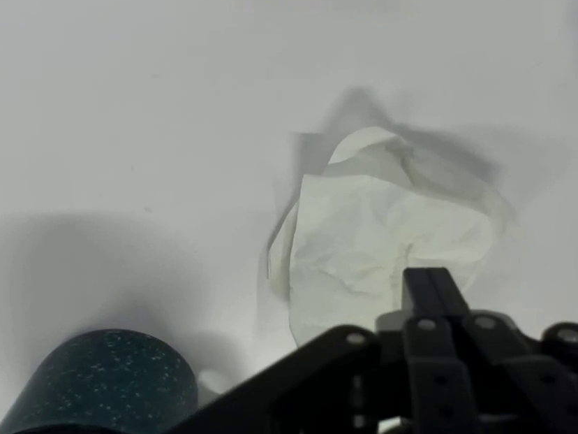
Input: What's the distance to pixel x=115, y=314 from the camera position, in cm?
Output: 31cm
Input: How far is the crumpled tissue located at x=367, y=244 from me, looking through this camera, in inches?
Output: 12in
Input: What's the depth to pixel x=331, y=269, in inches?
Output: 12in
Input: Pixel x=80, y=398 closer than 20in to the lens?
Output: Yep
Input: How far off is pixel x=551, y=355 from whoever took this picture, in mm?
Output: 111mm
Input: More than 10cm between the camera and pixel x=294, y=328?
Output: Yep
